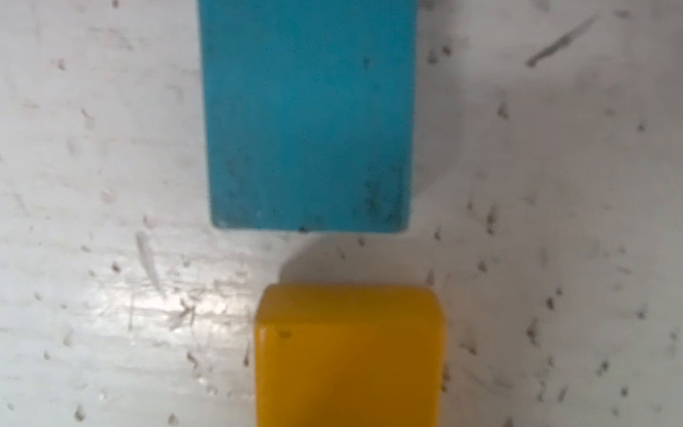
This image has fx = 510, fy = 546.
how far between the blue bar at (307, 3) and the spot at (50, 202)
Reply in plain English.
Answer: The vector from the blue bar at (307, 3) to the spot at (50, 202) has a length of 2.3 in.
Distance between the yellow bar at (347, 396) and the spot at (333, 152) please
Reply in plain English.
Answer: A string stretched from the yellow bar at (347, 396) to the spot at (333, 152) would measure 1.4 in.
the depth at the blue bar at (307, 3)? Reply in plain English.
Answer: The distance from the camera to the blue bar at (307, 3) comes out to 2.6 in.
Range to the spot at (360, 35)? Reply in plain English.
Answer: From the lens, the spot at (360, 35) is about 2.7 in away.
